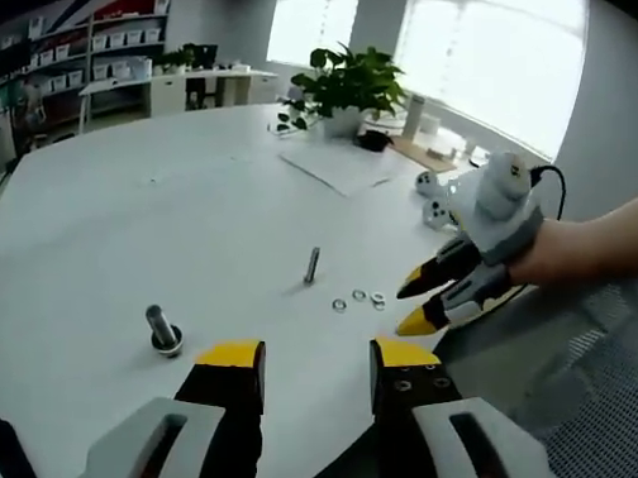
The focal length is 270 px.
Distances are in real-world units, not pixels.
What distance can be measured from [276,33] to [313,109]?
3.835 metres

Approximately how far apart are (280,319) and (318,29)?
3.889 metres

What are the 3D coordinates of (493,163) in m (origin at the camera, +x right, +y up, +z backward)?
(0.128, 0.053, -0.161)

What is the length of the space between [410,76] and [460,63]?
1.823ft

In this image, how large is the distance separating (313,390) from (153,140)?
80.4 centimetres

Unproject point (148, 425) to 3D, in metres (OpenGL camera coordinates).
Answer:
(-0.044, -0.050, -0.047)

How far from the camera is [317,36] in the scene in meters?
2.911

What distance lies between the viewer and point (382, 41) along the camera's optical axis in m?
2.166

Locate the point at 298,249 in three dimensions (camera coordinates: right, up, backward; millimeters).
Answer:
(-32, -17, -415)

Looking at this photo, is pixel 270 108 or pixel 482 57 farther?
pixel 482 57

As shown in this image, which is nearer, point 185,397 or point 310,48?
point 185,397

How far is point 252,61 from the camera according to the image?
12.766 feet

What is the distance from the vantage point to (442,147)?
3.927 feet

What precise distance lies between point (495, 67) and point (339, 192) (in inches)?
94.68

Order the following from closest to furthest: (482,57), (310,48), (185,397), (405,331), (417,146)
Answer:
(185,397), (405,331), (417,146), (482,57), (310,48)

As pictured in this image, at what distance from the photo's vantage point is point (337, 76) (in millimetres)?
805

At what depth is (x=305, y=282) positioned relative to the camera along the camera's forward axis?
365mm

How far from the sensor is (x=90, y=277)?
0.277 metres

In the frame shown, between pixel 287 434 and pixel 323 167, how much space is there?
0.608 meters

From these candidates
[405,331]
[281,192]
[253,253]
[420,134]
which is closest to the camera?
[405,331]

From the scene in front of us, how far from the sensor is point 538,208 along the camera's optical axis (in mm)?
159

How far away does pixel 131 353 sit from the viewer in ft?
0.732

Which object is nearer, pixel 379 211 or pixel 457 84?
pixel 379 211
